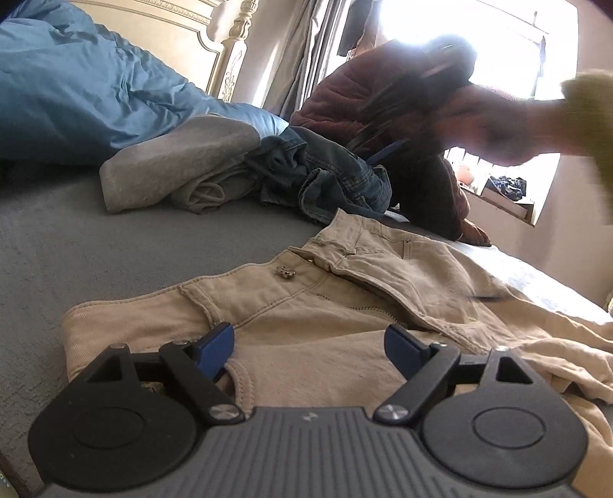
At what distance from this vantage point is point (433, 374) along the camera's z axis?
0.248ft

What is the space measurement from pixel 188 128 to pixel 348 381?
40.6 centimetres

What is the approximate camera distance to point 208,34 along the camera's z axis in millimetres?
939

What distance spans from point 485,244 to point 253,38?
1.58 meters

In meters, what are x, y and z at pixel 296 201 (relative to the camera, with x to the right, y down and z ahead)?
(-0.024, -0.090, 0.434)

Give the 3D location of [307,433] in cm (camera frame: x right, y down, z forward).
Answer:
(-0.1, 3.7, 5.3)

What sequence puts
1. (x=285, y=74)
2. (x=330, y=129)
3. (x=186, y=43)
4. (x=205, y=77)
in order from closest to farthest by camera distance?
(x=330, y=129)
(x=186, y=43)
(x=205, y=77)
(x=285, y=74)

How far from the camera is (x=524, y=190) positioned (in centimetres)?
144.6

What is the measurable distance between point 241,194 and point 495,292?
0.37m

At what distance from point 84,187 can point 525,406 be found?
17.67 inches

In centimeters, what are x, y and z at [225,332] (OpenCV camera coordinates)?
(-4.0, 3.4, 12.6)

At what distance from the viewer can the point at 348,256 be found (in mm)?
282

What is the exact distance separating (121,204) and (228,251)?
0.14 m

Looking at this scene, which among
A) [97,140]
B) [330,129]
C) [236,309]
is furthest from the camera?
[330,129]

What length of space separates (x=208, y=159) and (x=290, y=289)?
0.672ft

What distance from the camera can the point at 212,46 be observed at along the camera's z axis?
3.233 ft

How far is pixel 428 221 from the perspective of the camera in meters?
0.66

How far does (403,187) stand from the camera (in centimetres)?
64.6

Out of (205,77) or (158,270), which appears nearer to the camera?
(158,270)

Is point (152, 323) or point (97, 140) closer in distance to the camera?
point (152, 323)

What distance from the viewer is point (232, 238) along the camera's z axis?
293 mm

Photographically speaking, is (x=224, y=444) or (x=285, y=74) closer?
(x=224, y=444)

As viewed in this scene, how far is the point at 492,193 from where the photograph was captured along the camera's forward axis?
4.755 ft
